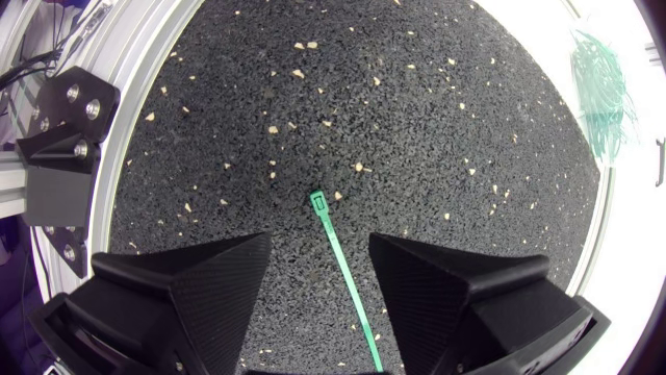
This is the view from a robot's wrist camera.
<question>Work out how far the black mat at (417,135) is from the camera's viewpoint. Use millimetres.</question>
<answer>149</answer>
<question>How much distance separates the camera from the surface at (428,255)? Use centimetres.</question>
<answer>7.0</answer>
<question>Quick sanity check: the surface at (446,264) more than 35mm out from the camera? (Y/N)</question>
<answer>Y</answer>
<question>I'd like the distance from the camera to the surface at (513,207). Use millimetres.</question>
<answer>162</answer>
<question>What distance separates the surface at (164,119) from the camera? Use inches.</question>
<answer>5.2</answer>
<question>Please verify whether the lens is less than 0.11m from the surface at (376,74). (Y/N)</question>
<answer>N</answer>
